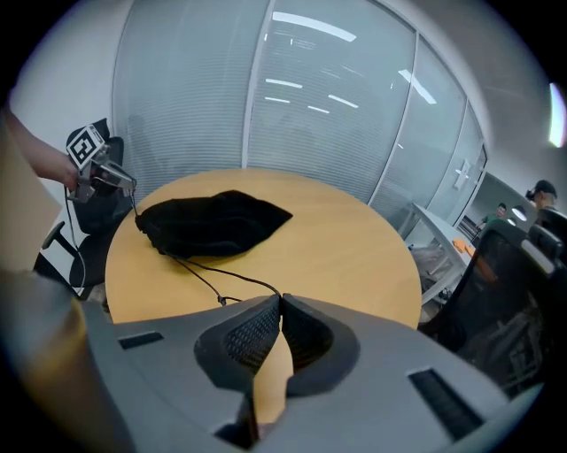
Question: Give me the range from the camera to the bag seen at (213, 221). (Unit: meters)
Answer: 0.286 m

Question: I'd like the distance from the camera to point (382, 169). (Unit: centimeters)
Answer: 90.6 cm

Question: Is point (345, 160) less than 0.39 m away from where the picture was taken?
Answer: Nope

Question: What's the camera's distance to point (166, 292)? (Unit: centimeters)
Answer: 15.4 cm

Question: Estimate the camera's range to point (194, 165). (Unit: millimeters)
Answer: 760 mm

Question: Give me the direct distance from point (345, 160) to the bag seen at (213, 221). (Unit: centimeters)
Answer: 96.1 cm

